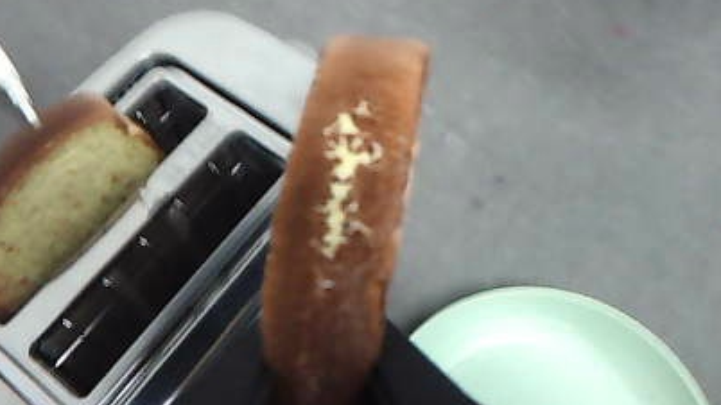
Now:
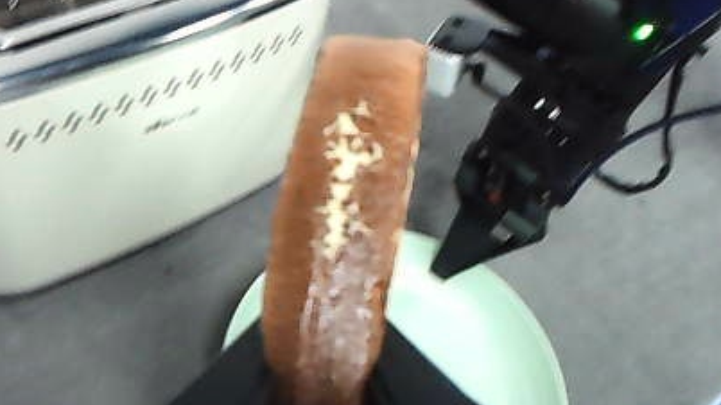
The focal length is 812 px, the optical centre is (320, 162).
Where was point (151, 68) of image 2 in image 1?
hidden
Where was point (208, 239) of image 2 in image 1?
hidden
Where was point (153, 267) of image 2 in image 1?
out of view
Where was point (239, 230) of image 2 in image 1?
hidden
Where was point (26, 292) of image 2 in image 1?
out of view
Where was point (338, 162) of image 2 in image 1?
moved
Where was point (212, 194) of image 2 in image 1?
hidden
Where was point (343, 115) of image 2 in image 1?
moved
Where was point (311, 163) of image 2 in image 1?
moved
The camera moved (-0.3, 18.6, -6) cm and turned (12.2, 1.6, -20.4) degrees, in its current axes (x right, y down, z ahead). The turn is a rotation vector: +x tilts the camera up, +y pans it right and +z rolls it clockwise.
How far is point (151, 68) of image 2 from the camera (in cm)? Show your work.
In image 1: hidden, so can't triangulate
Depth by eye ≈ 39.6 cm
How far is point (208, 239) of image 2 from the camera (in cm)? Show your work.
In image 1: hidden, so can't triangulate
Depth by eye ≈ 53.7 cm
